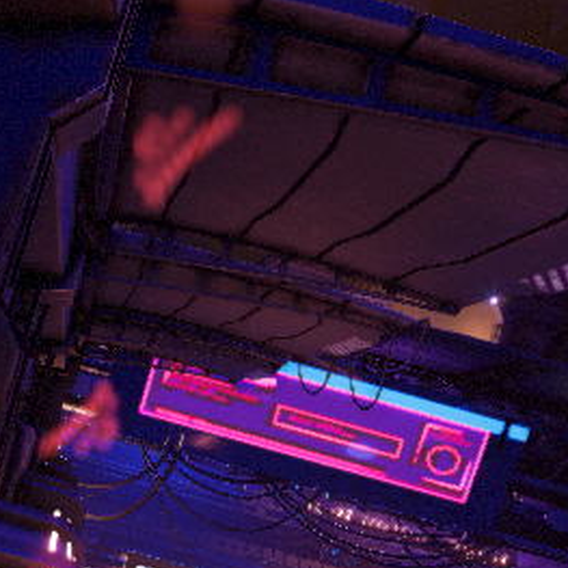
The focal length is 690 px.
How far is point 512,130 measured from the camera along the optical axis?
4190mm

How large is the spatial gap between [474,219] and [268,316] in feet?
16.2

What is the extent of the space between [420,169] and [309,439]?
773 inches

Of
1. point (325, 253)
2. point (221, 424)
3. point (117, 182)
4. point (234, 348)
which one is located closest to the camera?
point (117, 182)

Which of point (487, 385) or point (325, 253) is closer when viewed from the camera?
point (325, 253)

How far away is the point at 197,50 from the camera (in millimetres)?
4165

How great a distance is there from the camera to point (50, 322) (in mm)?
9660

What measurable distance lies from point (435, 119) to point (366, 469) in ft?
71.6

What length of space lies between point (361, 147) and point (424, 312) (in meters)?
49.2

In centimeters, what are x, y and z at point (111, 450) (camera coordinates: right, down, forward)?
(-1134, 1086, 4327)

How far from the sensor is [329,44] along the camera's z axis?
398cm

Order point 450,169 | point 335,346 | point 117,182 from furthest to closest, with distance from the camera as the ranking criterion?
1. point 335,346
2. point 117,182
3. point 450,169

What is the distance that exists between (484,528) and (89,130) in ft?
84.6

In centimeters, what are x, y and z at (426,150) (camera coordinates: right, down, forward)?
(89, -90, 508)

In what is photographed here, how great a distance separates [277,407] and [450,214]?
1838 cm

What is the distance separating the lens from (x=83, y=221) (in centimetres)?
659

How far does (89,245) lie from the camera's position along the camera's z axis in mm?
6906

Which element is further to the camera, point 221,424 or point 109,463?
point 109,463

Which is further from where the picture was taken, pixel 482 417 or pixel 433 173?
pixel 482 417

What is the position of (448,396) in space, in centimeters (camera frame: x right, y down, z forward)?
(515, 382, 2496)

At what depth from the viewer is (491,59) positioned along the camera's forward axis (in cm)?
405

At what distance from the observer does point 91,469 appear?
41656 mm

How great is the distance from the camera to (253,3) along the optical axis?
378 centimetres
